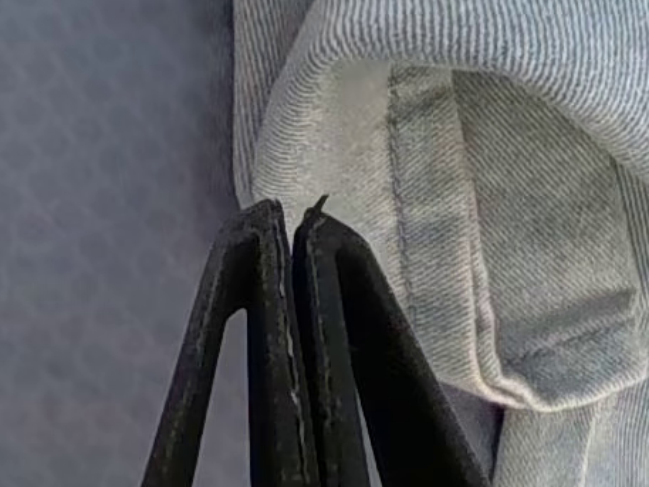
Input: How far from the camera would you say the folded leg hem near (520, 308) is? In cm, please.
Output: That's 22 centimeters.
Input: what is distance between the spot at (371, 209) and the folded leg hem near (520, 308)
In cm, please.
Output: Close to 5 centimeters.
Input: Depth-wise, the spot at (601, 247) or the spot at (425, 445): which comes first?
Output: Pretty sure it's the spot at (425, 445).
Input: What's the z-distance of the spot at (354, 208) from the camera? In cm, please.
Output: That's 19 centimeters.
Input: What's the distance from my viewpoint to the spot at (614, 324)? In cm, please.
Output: It's roughly 22 centimeters from the lens.
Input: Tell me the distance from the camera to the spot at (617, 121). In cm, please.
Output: It's about 16 centimeters away.
